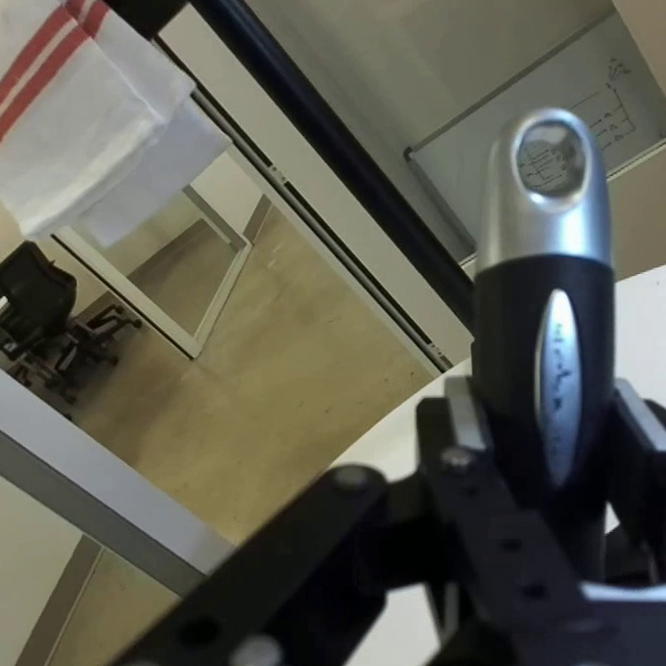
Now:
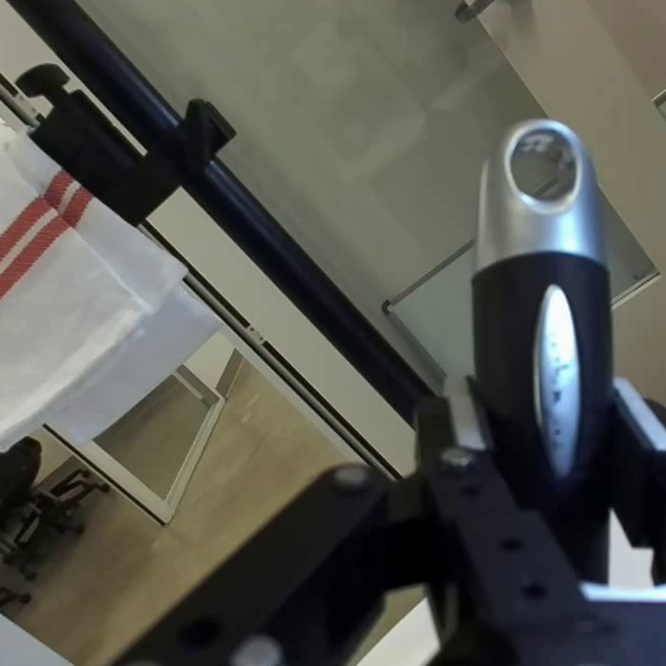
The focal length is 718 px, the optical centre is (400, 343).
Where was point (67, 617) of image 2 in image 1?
[105, 435]
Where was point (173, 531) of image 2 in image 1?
[201, 365]
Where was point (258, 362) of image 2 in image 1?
[283, 205]
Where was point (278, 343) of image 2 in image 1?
[299, 186]
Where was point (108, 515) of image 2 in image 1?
[140, 349]
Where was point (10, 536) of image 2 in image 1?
[50, 363]
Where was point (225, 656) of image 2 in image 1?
on the gripper
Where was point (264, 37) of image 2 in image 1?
out of view
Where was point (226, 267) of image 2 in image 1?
[249, 104]
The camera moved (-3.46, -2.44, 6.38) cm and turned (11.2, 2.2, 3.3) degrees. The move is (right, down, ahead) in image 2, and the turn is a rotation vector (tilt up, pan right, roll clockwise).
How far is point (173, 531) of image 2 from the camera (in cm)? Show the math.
Same point in image 1: (201, 365)
Lens distortion: small
Corrected for the turn = (201, 365) rotated by (-11.2, -2.2, -3.3) degrees = (171, 522)
Parallax in y = 522 - 531 = -9 px, too small to triangulate
Depth ≈ 337.4 cm
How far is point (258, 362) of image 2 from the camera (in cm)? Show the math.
Same point in image 1: (283, 205)
Lens distortion: small
Corrected for the turn = (283, 205) rotated by (-11.2, -2.2, -3.3) degrees = (253, 354)
Parallax in y = 354 - 362 = -8 px, too small to triangulate
Depth ≈ 174.1 cm
